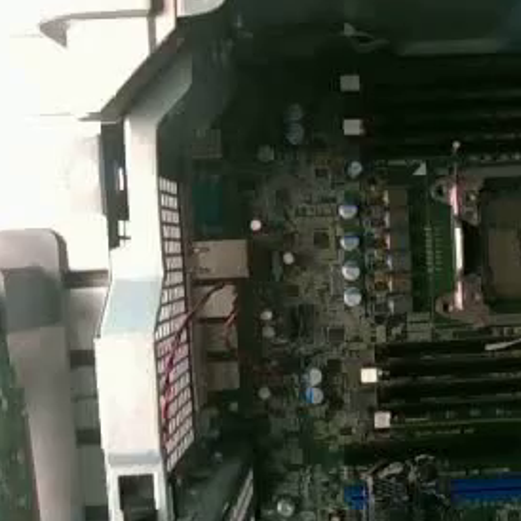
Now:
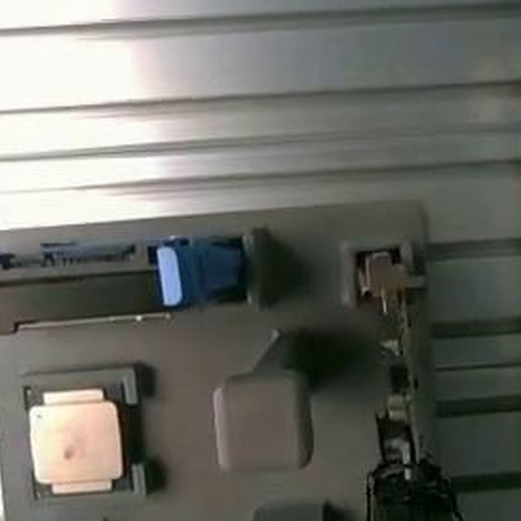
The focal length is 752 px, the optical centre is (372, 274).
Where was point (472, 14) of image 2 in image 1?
hidden
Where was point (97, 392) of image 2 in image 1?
out of view
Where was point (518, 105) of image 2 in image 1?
hidden
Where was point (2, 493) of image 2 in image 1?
out of view
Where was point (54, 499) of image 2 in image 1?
out of view
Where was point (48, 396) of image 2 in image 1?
out of view
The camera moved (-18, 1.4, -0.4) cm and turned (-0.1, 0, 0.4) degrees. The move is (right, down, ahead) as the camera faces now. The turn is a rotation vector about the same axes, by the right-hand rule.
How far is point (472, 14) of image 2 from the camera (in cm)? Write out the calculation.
Match in image 1: hidden, so can't triangulate
Estimated depth ≈ 37.4 cm
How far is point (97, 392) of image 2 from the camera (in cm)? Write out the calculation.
Match in image 1: out of view, so can't triangulate
Estimated depth ≈ 35.5 cm
